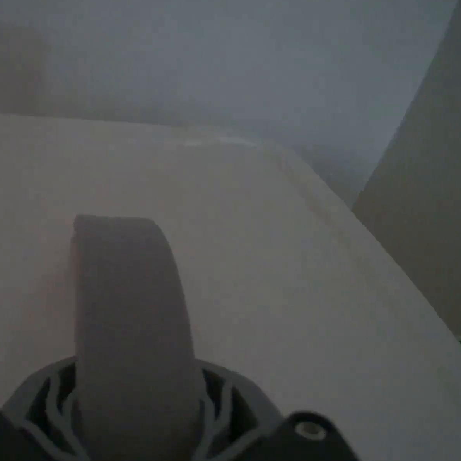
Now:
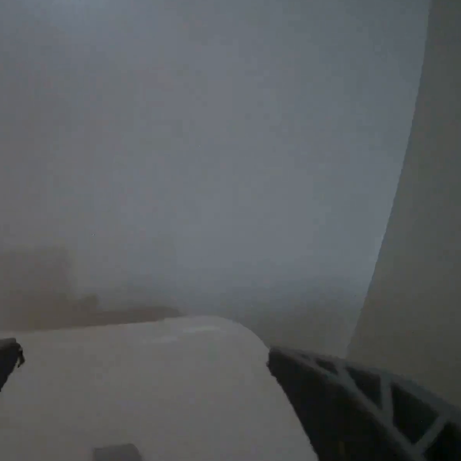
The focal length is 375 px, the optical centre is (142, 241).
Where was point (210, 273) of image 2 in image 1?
[201, 96]
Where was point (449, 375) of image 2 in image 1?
[436, 273]
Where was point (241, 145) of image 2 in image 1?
out of view
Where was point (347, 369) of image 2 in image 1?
on the gripper
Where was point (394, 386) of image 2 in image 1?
on the gripper
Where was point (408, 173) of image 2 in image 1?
[448, 42]
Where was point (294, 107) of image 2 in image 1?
out of view
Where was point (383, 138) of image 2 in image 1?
out of view
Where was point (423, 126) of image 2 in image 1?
out of view
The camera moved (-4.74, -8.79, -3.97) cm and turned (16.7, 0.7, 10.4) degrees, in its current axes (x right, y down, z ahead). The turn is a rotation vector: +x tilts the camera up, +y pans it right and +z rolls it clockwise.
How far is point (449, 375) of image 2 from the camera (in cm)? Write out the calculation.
Same point in image 1: (436, 273)
Lens distortion: too large to triangulate
Estimated depth: about 46.0 cm
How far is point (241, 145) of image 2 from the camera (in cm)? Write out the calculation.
Same point in image 1: out of view, so can't triangulate
Estimated depth: about 42.9 cm
